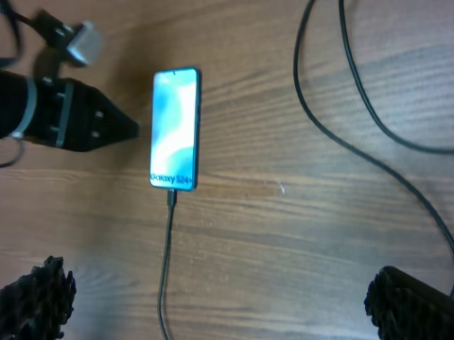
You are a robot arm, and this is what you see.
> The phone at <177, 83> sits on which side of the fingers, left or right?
left
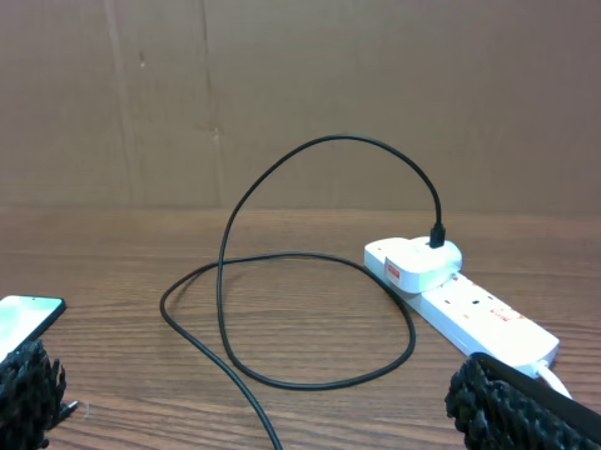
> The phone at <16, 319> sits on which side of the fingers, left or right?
left
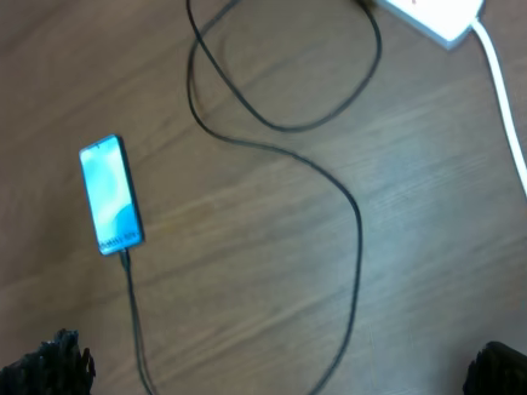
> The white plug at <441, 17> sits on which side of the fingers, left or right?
right
